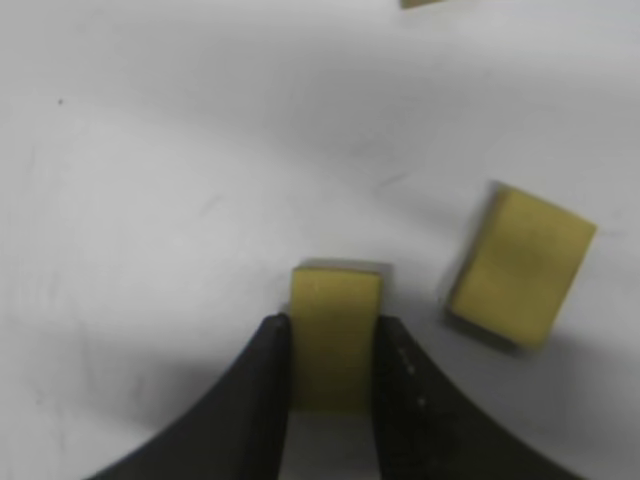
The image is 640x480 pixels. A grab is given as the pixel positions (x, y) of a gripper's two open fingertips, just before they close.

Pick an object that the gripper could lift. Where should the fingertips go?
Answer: [[429, 225], [604, 307]]

